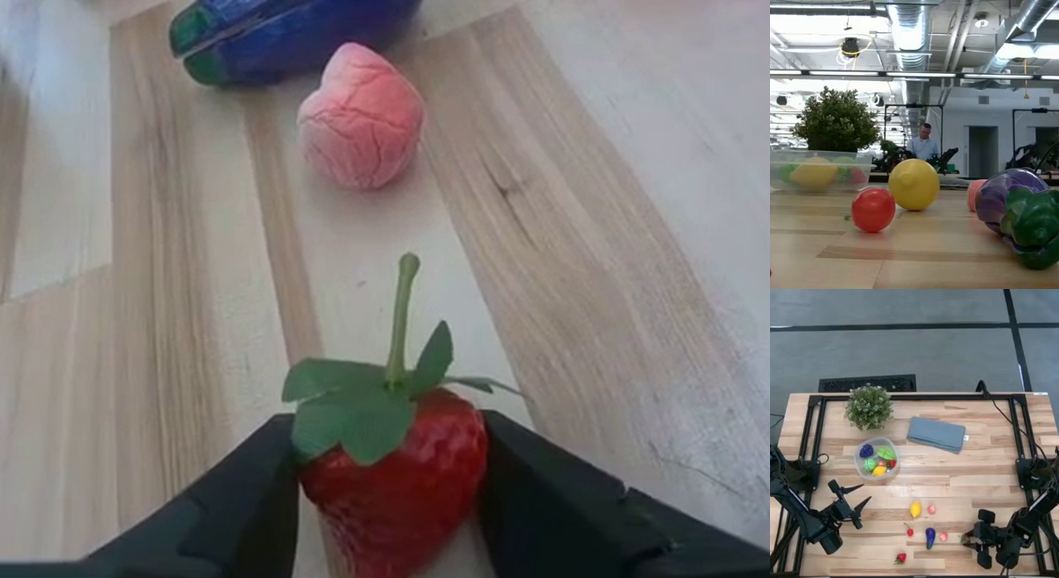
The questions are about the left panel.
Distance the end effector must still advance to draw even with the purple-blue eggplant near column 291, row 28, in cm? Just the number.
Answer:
7.9
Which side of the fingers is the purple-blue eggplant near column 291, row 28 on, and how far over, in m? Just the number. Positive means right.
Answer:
-0.020
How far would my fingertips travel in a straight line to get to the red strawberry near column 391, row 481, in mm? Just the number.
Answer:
18
